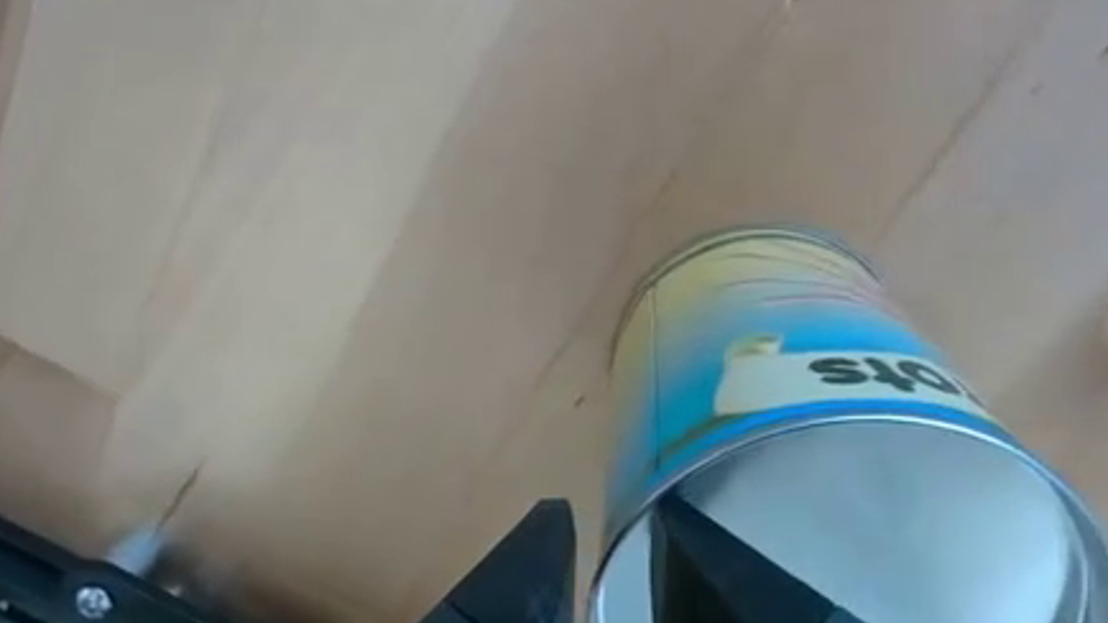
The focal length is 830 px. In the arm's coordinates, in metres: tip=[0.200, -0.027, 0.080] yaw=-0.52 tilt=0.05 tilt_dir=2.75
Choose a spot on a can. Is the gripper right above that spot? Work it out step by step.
Can: at (797, 412)
Where the gripper would land: (604, 489)
Error right in the image ≈ 0.023 m
Error up in the image ≈ 0.019 m
Image right, in the arm's axes = (cos(yaw), sin(yaw)) = (cos(-0.52), sin(-0.52)) = (0.868, -0.497)
Image up, in the arm's axes = (-sin(yaw), cos(yaw)) = (0.497, 0.868)
Move = error right * image right + error up * image up = 0.023 * (0.868, -0.497) + 0.019 * (0.497, 0.868) = (0.029, 0.005) m
Target = tip + move = (0.200, -0.027) + (0.029, 0.005) = (0.229, -0.022) m
Length of the move = sqrt(0.029^2 + 0.005^2) = 0.029 m
Lined up (within 0.02 m)? 0.029 >= 0.02, so no
